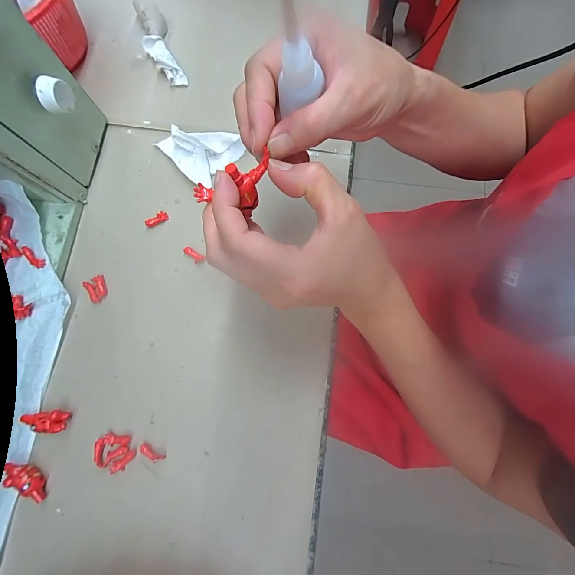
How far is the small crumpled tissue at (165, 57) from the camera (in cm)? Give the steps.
Opposite edges: (147, 35), (179, 86)
Physical size ≈ 7.0 cm
Size in pixels = √((179 - 147)² + (86 - 35)²) = 60 px
Focal length ≈ 290 px
Distance from the camera = focal length × physical size / size in pixels = 290 × 7.0 / 60 = 33.8 cm
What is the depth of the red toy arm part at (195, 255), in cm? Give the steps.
Opposite edges: (183, 248), (203, 261)
Physical size ≈ 2.4 cm
Size in pixels = √((203 - 183)² + (261 - 248)²) = 24 px
Distance from the camera = focal length × physical size / size in pixels = 290 × 2.4 / 24 = 29.0 cm
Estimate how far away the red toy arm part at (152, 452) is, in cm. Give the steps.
Opposite edges: (141, 444), (164, 459)
Physical size ≈ 2.4 cm
Size in pixels = √((164 - 141)² + (459 - 444)²) = 27 px
Distance from the camera = focal length × physical size / size in pixels = 290 × 2.4 / 27 = 25.8 cm
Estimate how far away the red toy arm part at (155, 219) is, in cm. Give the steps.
Opposite edges: (145, 226), (167, 213)
Physical size ≈ 2.6 cm
Size in pixels = √((167 - 145)² + (226 - 213)²) = 26 px
Distance from the camera = focal length × physical size / size in pixels = 290 × 2.6 / 26 = 29.0 cm
